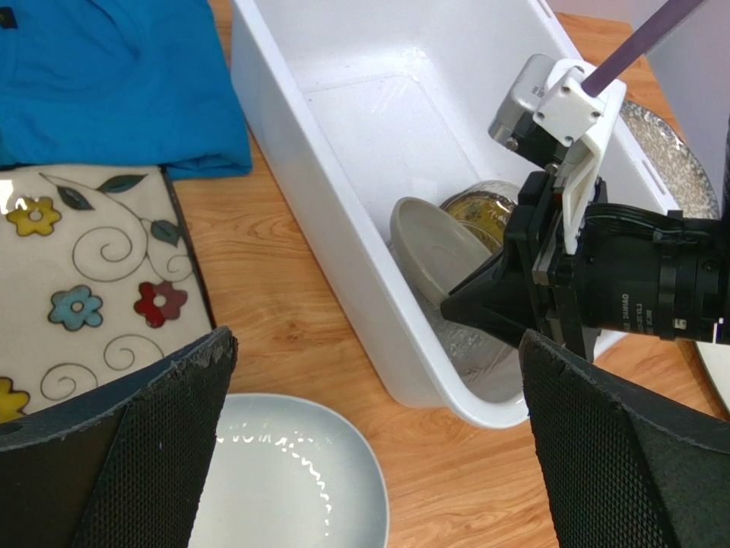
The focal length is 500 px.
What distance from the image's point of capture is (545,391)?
0.404 ft

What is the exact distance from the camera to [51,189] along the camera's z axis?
399 mm

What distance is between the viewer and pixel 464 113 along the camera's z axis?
59.9 centimetres

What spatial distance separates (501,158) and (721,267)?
406 millimetres

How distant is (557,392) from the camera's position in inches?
4.52

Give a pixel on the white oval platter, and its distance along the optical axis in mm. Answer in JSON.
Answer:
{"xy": [284, 479], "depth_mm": 383}

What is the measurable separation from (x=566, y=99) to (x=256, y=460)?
329 mm

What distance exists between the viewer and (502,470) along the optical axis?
0.458 m

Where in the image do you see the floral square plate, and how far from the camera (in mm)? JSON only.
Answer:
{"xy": [33, 285], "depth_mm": 373}

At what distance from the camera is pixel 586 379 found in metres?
0.101

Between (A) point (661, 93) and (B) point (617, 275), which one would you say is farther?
(A) point (661, 93)

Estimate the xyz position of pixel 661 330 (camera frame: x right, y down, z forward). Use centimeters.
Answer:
(13.7, 2.6, 22.4)

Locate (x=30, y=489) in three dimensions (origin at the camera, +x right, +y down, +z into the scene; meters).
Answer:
(-0.043, 0.027, 0.063)

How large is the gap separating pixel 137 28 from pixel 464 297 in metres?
0.405

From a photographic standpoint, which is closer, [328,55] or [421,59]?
[328,55]

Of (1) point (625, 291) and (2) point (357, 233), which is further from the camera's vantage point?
(2) point (357, 233)

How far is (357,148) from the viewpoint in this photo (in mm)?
530

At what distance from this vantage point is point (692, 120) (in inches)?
32.31

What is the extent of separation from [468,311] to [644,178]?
274 millimetres

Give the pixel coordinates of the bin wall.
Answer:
(330, 228)
